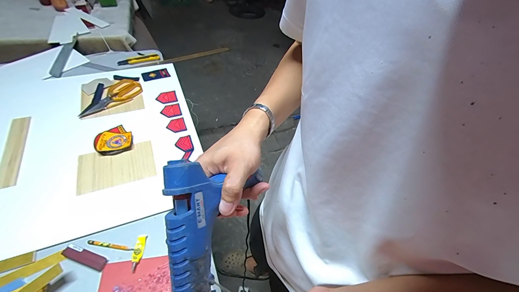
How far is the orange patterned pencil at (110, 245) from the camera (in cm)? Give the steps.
Edges: (87, 241), (133, 249)
Physical size across the line of sight: about 10.7 cm
Apparent size = sqrt((133 - 87)^2 + (249 - 241)^2) = 47 px
Focal length: about 250 px
Distance = focal length * physical size / apparent size = 250 * 10.7 / 47 = 56.9 cm
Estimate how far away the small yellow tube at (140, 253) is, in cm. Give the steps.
Edges: (143, 234), (132, 273)
Physical size across the line of sight: about 9.1 cm
Apparent size = sqrt((143 - 132)^2 + (273 - 234)^2) = 41 px
Distance = focal length * physical size / apparent size = 250 * 9.1 / 41 = 55.5 cm
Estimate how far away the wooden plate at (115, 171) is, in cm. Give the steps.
Edges: (76, 175), (154, 159)
Physical size across the line of sight: about 22.4 cm
Apparent size = sqrt((154 - 76)^2 + (175 - 159)^2) = 80 px
Distance = focal length * physical size / apparent size = 250 * 22.4 / 80 = 70.0 cm
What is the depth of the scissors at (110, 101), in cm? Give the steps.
Edges: (78, 115), (142, 89)
Physical size across the line of sight: about 24.7 cm
Apparent size = sqrt((142 - 78)^2 + (115 - 89)^2) = 69 px
Distance = focal length * physical size / apparent size = 250 * 24.7 / 69 = 89.5 cm
